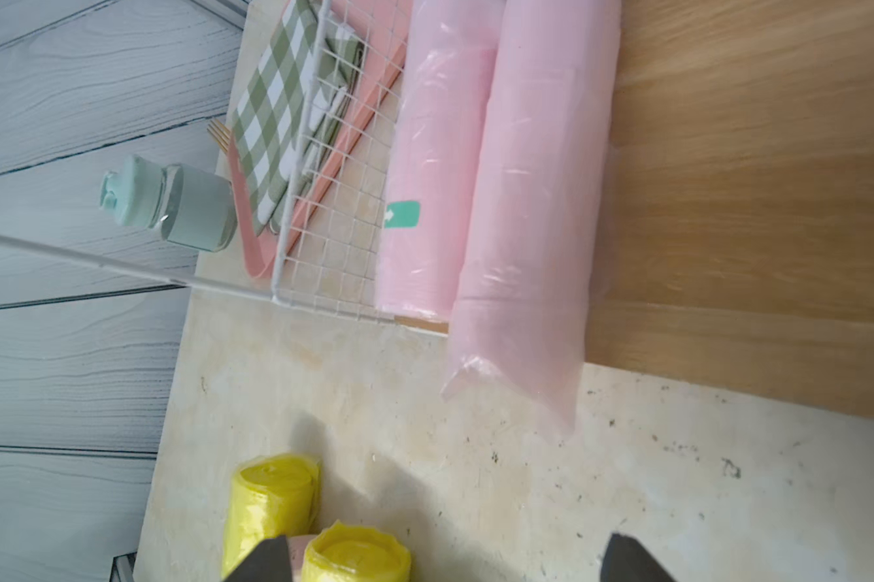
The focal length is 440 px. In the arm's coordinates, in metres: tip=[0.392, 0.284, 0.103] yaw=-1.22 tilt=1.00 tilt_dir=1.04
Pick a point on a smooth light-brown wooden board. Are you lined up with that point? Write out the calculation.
Smooth light-brown wooden board: at (848, 260)
Where the gripper would land if it went straight down: (626, 499)
Error right in the picture ≈ 0.070 m
Error up in the picture ≈ 0.064 m
Picture right, in the arm's axes = (cos(yaw), sin(yaw)) = (cos(-1.22), sin(-1.22)) = (0.344, -0.939)
Picture up, in the arm's axes = (-sin(yaw), cos(yaw)) = (0.939, 0.344)
Move = error right × picture right + error up × picture up = 0.070 × (0.344, -0.939) + 0.064 × (0.939, 0.344) = (0.084, -0.044) m
Goal = tip + move = (0.392, 0.284) + (0.084, -0.044) = (0.476, 0.240) m
Length of the move = √(0.084² + (-0.044)²) = 0.095 m
Lined up (within 0.02 m)? 0.095 ≥ 0.02, so no
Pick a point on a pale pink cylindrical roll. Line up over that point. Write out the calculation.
Pale pink cylindrical roll: at (455, 16)
Where the gripper would land if it went straight down: (626, 499)
Error right in the picture ≈ -0.025 m
Error up in the picture ≈ 0.167 m
Picture right, in the arm's axes = (cos(yaw), sin(yaw)) = (cos(-1.22), sin(-1.22)) = (0.344, -0.939)
Picture up, in the arm's axes = (-sin(yaw), cos(yaw)) = (0.939, 0.344)
Move = error right × picture right + error up × picture up = -0.025 × (0.344, -0.939) + 0.167 × (0.939, 0.344) = (0.148, 0.081) m
Goal = tip + move = (0.392, 0.284) + (0.148, 0.081) = (0.540, 0.365) m
Length of the move = √(0.148² + 0.081²) = 0.169 m
Lined up before the move (within 0.02 m)? 0.169 ≥ 0.02, so no
